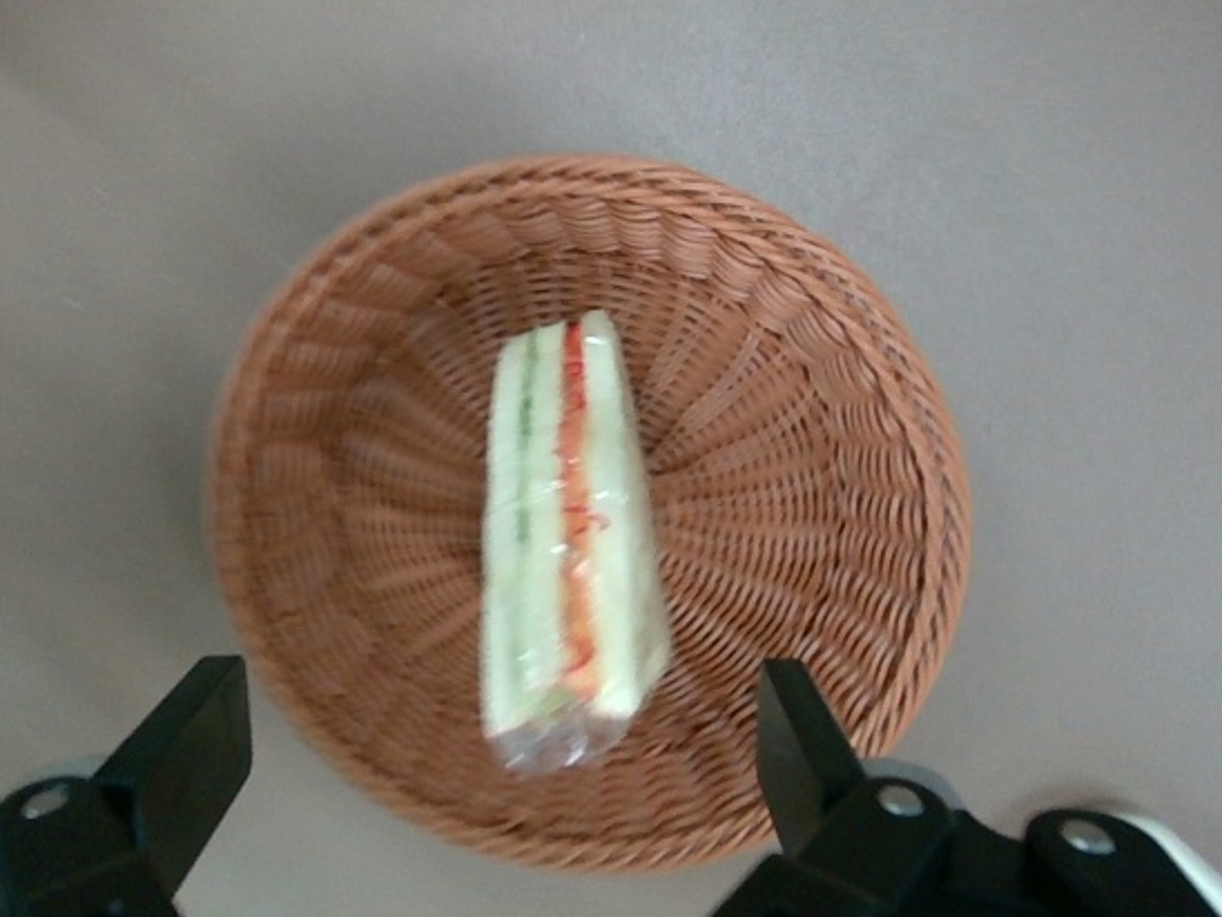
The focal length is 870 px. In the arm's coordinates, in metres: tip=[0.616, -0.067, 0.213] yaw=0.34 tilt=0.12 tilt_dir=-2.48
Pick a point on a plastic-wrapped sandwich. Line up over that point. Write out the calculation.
Plastic-wrapped sandwich: pixel (569, 536)
Where the gripper would land: (581, 468)
Gap right in the image ≈ -0.004 m
Gap up in the image ≈ -0.019 m
Image right, in the arm's axes = (cos(yaw), sin(yaw)) = (cos(0.34), sin(0.34)) = (0.943, 0.333)
Image up, in the arm's axes = (-sin(yaw), cos(yaw)) = (-0.333, 0.943)
Move = gap right × image right + gap up × image up = -0.004 × (0.943, 0.333) + (-0.019) × (-0.333, 0.943) = (0.003, -0.019) m
Target = tip + move = (0.616, -0.067) + (0.003, -0.019) = (0.619, -0.086) m
Length of the move = √(0.003² + (-0.019)²) = 0.019 m
Lined up to begin with (within 0.02 m)? 0.019 < 0.02, so yes
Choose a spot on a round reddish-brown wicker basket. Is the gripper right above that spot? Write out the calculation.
Round reddish-brown wicker basket: pixel (815, 425)
Where the gripper would land: (581, 468)
Gap right in the image ≈ 0.087 m
Gap up in the image ≈ 0.001 m
Image right, in the arm's axes = (cos(yaw), sin(yaw)) = (cos(0.34), sin(0.34)) = (0.943, 0.333)
Image up, in the arm's axes = (-sin(yaw), cos(yaw)) = (-0.333, 0.943)
Move = gap right × image right + gap up × image up = 0.087 × (0.943, 0.333) + 0.001 × (-0.333, 0.943) = (0.082, 0.030) m
Target = tip + move = (0.616, -0.067) + (0.082, 0.030) = (0.698, -0.037) m
Length of the move = √(0.082² + 0.030²) = 0.087 m
Lined up (within 0.02 m)? 0.087 ≥ 0.02, so no
